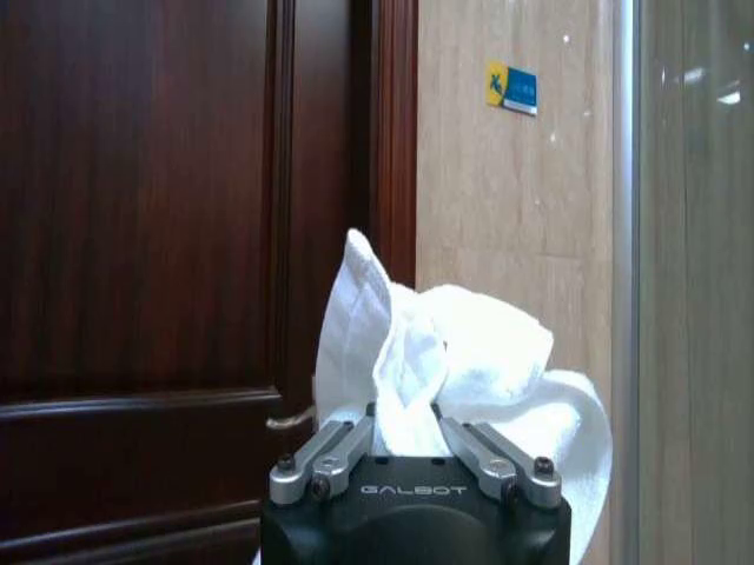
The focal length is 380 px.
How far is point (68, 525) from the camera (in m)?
0.54
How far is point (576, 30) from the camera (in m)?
0.83
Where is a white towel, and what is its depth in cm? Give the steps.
Position in the image: (404, 350)
Endpoints: (325, 315), (609, 470)
Apparent span = √((609 - 325)² + (470 - 315)²) = 324 px
Physical span ≈ 17.8 cm
Depth = focal length × physical span / apparent span = 380 × 17.8 / 324 = 20.9 cm
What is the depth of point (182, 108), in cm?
60.6
